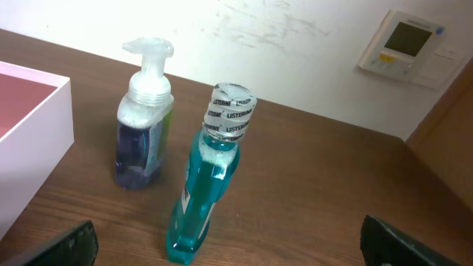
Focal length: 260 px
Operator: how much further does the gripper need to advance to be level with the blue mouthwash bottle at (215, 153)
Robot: Roughly 9.3 centimetres
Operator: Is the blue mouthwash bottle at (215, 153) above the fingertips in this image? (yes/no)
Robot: Yes
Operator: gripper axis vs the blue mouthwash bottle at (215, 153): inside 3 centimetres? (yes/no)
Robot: Yes
